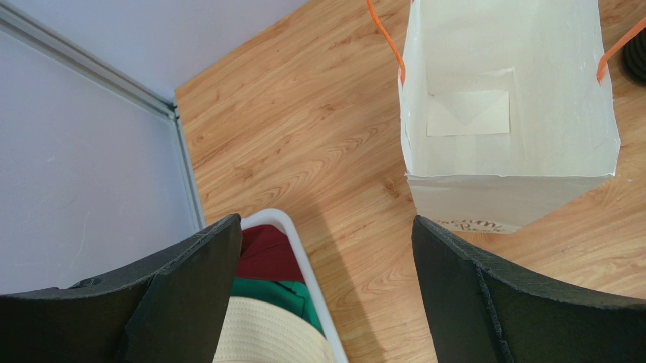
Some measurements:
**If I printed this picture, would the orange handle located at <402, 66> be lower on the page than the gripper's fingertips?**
no

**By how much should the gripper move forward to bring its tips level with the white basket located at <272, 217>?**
15.7 cm

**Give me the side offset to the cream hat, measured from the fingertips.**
left: 6.2 cm

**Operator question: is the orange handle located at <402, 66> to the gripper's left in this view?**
no

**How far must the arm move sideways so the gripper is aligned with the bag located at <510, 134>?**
right: 25.1 cm

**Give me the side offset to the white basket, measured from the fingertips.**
left: 7.2 cm

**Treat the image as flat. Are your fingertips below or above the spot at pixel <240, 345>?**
above

